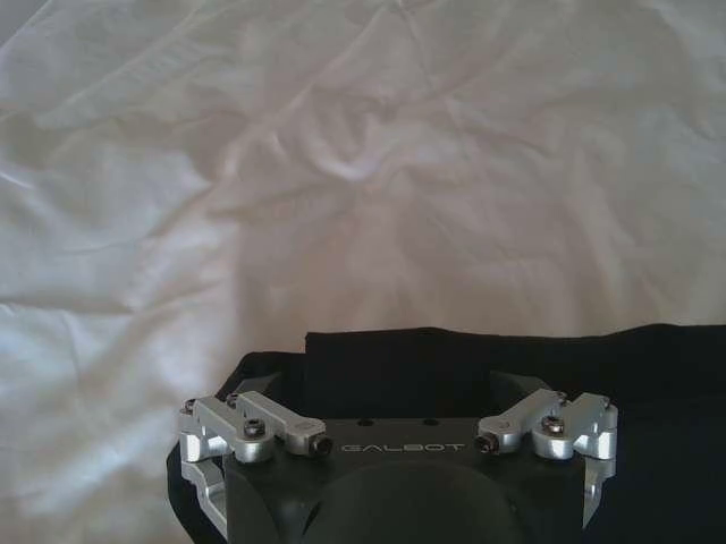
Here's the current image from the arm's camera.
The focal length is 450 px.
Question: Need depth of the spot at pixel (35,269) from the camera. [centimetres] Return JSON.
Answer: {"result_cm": 27.0}

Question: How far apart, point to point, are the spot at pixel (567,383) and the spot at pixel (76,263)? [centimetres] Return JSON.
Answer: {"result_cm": 29.9}

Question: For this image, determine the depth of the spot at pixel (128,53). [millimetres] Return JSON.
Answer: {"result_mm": 492}

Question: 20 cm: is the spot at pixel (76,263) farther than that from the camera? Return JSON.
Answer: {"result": true}

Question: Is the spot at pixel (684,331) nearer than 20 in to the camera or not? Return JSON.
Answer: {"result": true}

